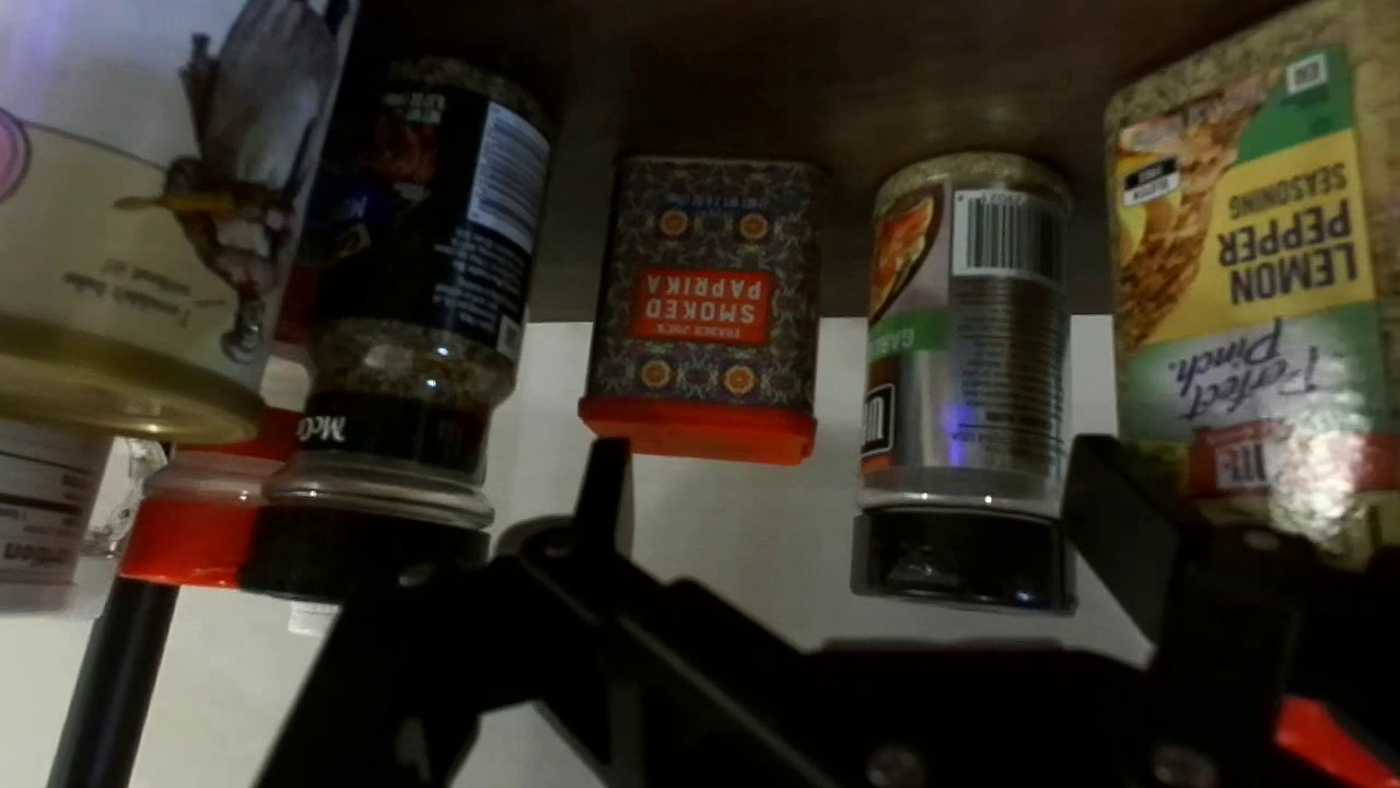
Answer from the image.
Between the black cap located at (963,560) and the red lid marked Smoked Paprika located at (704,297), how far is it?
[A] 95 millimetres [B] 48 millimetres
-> A
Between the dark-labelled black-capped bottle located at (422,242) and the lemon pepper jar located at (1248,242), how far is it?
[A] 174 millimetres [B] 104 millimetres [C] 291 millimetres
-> A
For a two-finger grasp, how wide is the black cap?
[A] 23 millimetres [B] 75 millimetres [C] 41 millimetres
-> A
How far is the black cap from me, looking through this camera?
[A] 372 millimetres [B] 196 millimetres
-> B
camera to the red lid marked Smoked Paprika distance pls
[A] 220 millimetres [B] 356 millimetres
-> A
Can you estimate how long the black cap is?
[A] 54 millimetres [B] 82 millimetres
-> A
